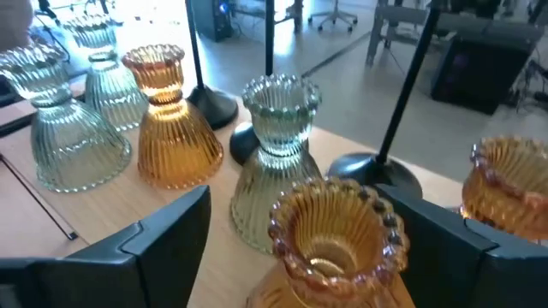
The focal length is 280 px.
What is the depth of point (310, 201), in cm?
9.2
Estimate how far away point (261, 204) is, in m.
0.161
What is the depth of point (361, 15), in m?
3.893
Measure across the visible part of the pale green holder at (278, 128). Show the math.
True span ≈ 4.4 cm
Edge pixels: (248, 160), (317, 167)
Span in pixels = √((317 − 248)² + (167 − 160)²) = 69 px
